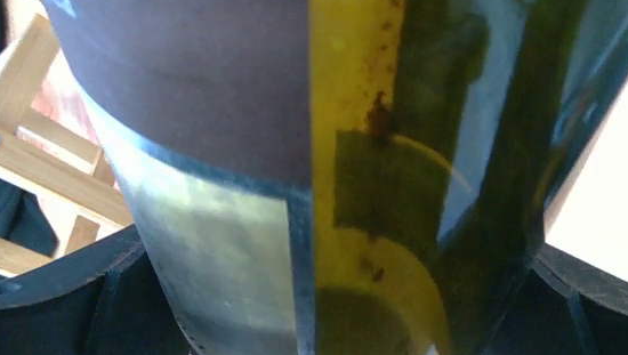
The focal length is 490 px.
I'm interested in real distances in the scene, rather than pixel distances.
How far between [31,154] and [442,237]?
10.11 inches

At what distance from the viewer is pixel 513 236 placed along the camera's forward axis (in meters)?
0.071

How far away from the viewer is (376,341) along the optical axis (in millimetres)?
76

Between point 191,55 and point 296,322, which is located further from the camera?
point 296,322

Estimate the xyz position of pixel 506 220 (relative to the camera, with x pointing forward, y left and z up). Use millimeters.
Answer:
(67, -26, -6)

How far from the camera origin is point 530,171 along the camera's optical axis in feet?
0.201

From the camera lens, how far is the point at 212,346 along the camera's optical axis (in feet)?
0.301

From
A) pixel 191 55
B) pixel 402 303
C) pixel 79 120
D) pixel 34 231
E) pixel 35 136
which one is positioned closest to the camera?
pixel 191 55

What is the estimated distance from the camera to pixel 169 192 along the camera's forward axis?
6.4 cm

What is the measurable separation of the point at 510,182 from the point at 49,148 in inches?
16.41

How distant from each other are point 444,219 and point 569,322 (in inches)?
1.32

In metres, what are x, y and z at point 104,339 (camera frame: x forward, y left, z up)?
(0.083, 0.034, -0.026)

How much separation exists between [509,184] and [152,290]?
0.073m

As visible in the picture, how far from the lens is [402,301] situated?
0.070 m

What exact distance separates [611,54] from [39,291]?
3.29 inches

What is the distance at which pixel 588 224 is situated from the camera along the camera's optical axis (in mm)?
264

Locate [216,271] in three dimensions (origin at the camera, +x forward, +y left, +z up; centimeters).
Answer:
(7.1, 1.4, -1.3)

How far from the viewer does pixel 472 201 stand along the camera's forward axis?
6.1 cm

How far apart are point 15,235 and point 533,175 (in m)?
0.579

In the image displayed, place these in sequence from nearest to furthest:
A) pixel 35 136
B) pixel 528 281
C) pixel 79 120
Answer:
1. pixel 528 281
2. pixel 35 136
3. pixel 79 120

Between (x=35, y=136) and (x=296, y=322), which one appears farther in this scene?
(x=35, y=136)

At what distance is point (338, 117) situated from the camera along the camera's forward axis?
0.164 feet

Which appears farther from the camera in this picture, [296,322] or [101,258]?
[101,258]
